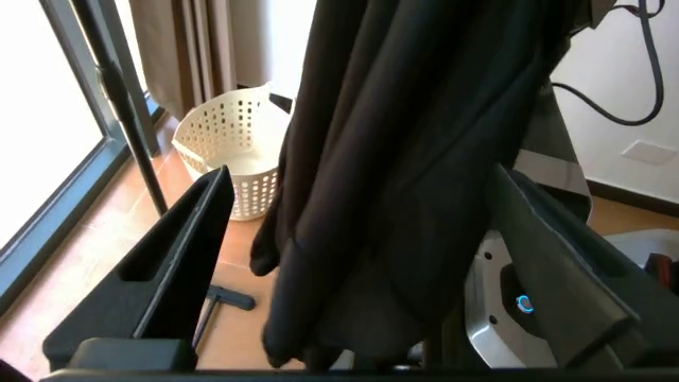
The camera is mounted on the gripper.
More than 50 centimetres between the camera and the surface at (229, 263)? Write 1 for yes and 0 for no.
1
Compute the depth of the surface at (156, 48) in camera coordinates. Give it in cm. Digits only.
119.6
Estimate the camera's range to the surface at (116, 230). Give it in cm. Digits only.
115.7
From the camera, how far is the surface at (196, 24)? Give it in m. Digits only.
1.169
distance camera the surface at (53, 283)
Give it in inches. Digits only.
40.4
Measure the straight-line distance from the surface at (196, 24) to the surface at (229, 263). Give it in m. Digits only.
0.817
